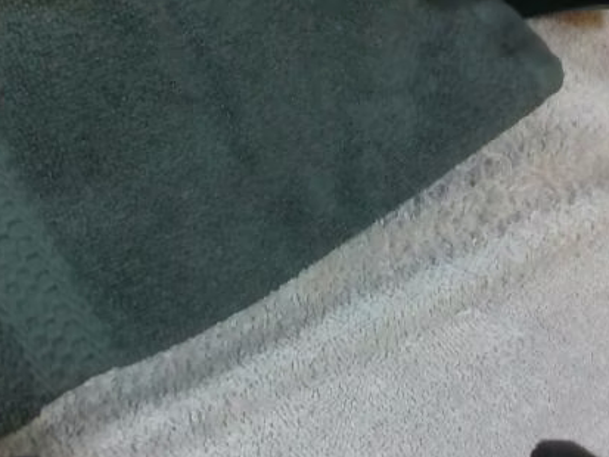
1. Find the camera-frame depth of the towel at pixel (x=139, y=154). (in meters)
The z-distance from the camera to the towel at pixel (x=139, y=154) is 0.310 m.
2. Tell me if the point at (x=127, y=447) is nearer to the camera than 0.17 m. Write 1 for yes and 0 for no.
0
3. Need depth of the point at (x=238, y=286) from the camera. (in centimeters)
From the viewpoint of this photo, the point at (x=238, y=286) is 31.5 cm away.
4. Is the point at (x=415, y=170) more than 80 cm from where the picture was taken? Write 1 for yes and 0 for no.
0
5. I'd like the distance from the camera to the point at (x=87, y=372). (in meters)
The point at (x=87, y=372) appears at a camera distance of 0.282 m.
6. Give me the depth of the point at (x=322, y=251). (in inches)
Along the camera's viewing axis, the point at (x=322, y=251) is 13.2 in out.
